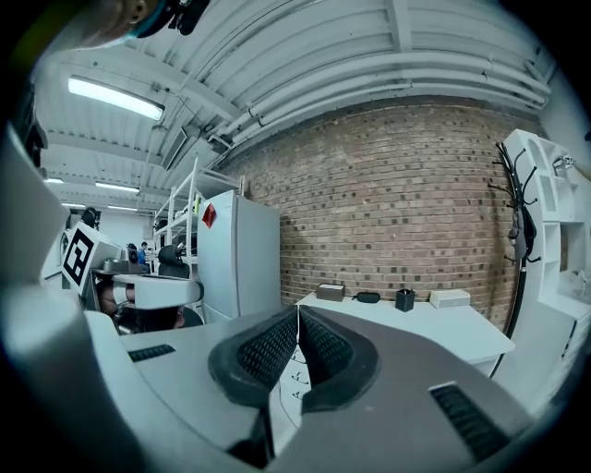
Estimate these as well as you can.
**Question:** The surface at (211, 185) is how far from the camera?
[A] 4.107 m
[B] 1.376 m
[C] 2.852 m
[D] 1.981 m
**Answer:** B

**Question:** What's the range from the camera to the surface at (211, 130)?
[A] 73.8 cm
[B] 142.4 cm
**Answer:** B

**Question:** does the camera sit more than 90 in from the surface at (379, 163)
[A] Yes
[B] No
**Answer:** B

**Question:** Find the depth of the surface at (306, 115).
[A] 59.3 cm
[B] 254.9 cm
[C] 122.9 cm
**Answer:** C

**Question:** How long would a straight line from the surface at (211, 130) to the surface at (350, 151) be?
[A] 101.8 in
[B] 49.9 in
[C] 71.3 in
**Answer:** C

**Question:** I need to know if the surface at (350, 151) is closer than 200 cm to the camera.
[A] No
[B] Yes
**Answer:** B

